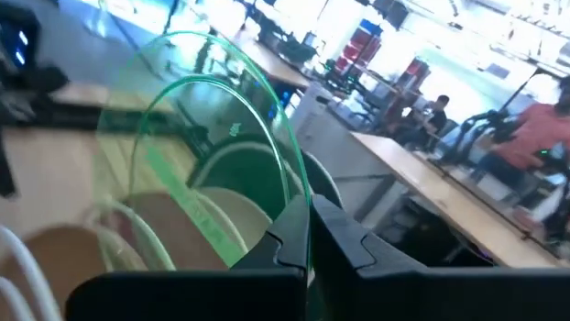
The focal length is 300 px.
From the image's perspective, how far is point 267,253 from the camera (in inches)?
2.53

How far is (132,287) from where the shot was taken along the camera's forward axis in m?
0.034

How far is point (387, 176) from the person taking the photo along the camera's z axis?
210.9cm

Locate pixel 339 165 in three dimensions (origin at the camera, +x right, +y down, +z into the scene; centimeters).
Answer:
(66.3, 6.1, 363.1)

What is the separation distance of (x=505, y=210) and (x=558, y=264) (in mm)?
484

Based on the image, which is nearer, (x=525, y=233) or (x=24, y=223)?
(x=24, y=223)

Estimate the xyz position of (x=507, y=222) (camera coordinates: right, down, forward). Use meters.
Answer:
(1.520, 0.423, 2.014)

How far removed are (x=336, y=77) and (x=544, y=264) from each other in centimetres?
266.1

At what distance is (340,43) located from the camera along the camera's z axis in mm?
3604

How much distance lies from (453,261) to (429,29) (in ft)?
8.587

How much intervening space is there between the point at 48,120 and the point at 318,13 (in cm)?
364.0

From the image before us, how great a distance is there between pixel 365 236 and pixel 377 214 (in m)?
2.383

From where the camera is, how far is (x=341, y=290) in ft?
0.215

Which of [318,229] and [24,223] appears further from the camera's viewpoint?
[24,223]

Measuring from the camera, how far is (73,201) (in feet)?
1.405

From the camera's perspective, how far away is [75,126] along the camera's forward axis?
0.546 metres

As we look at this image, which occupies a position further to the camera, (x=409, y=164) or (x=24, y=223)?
(x=409, y=164)

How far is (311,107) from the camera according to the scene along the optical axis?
12.020ft

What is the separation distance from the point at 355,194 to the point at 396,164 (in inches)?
52.25

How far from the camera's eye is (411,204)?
2.120 m

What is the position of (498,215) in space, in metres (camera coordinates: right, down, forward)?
(1.489, 0.382, 2.060)

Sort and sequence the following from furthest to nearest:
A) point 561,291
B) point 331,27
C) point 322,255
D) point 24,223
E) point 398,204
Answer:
point 331,27 > point 398,204 > point 24,223 > point 322,255 > point 561,291

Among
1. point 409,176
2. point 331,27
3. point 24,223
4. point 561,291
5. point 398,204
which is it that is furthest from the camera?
point 331,27
